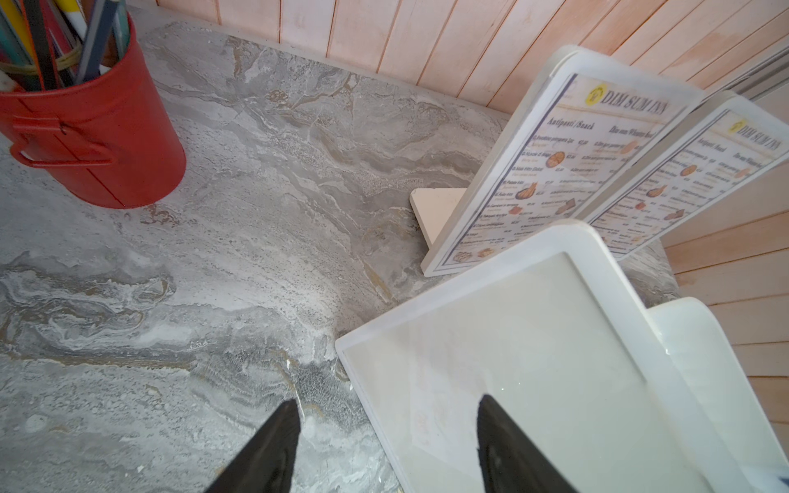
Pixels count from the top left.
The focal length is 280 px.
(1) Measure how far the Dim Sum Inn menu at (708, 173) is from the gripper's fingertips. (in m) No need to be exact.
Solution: 0.44 meters
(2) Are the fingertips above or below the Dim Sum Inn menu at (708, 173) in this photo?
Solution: Below
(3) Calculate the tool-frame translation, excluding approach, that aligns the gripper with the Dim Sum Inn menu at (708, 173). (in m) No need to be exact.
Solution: 0.36 meters right, 0.02 meters up
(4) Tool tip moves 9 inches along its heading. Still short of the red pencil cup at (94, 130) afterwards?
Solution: No
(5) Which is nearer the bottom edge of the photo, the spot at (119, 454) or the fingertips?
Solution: The spot at (119, 454)
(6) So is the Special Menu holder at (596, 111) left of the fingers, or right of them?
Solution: Right
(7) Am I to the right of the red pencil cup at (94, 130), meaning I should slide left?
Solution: Yes
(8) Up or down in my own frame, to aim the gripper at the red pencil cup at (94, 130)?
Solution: Up
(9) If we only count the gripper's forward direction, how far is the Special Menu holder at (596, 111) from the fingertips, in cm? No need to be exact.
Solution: 15 centimeters
